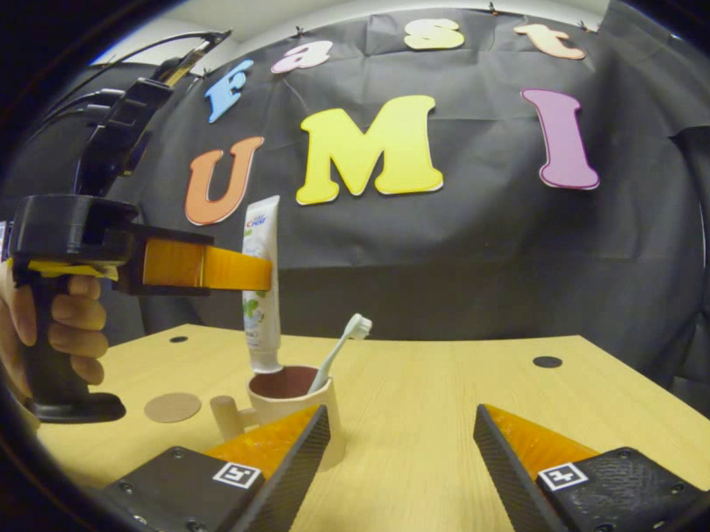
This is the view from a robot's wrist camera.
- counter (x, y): [417, 459]
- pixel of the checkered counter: Can't see any checkered counter
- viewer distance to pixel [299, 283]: 663 mm
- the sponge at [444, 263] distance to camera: Not visible
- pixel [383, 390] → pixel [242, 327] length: 515 mm
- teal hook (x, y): Not visible
